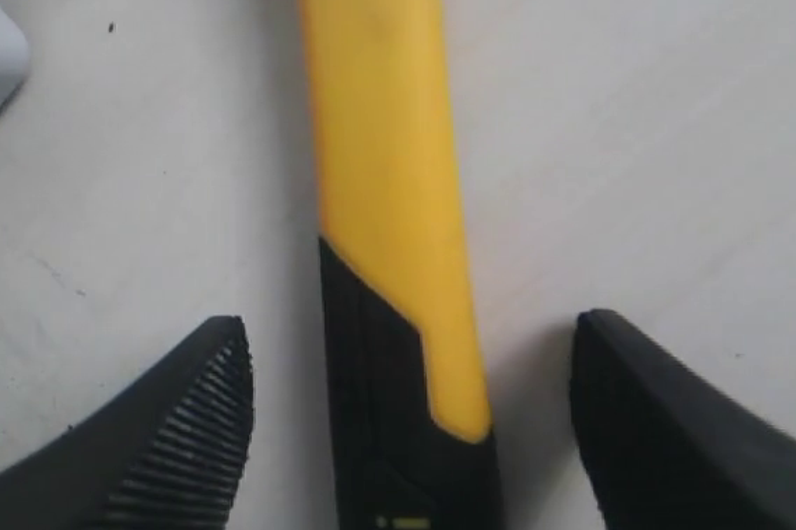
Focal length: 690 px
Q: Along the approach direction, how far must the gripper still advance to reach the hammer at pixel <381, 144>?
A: 0.5 cm
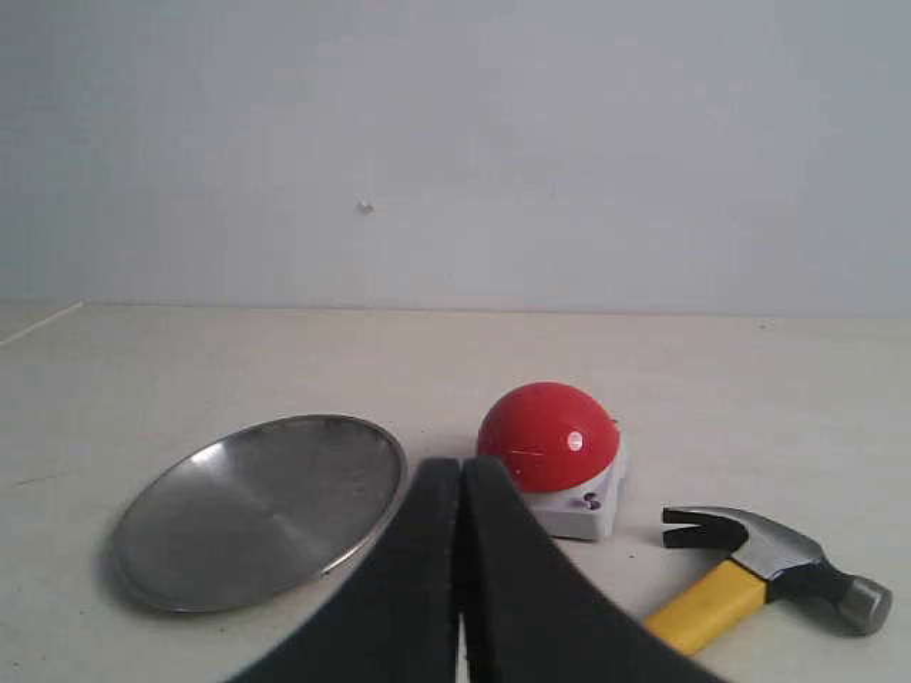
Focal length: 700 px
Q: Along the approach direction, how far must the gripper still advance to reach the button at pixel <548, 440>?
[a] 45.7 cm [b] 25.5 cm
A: [b] 25.5 cm
